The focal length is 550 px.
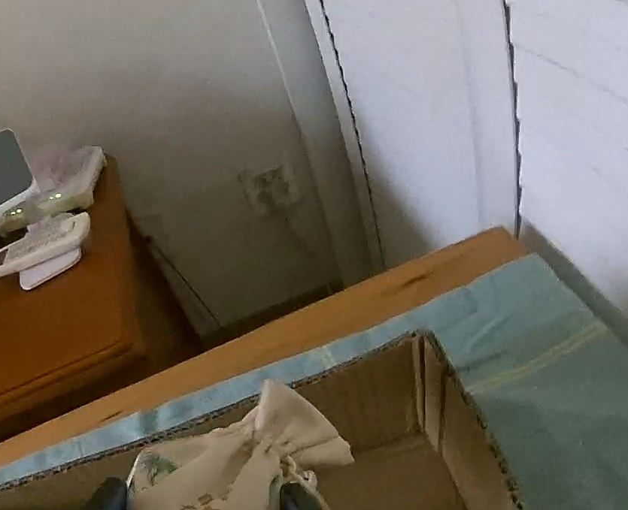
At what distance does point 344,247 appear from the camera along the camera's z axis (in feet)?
3.170

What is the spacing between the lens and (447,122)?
1.635ft

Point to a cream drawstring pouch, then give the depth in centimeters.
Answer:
(224, 487), 12.9 centimeters

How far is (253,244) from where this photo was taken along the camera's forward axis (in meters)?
0.931

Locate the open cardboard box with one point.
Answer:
(449, 420)

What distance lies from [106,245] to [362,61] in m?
0.361

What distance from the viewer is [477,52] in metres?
0.330

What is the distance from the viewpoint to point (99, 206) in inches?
24.15

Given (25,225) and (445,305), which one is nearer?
(445,305)

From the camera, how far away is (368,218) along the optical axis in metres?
0.890

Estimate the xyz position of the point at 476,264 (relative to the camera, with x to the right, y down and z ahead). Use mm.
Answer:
(98, 3, 329)

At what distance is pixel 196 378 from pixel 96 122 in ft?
1.782

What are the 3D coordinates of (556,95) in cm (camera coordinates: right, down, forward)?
(13.6, -9.2, 28.3)

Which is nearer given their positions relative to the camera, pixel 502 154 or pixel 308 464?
pixel 308 464

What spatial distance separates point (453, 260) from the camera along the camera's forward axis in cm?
33.7

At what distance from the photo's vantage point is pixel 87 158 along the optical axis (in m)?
0.658

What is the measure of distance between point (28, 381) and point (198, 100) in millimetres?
481

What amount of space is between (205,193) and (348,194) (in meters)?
0.227

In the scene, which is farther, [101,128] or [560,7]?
[101,128]
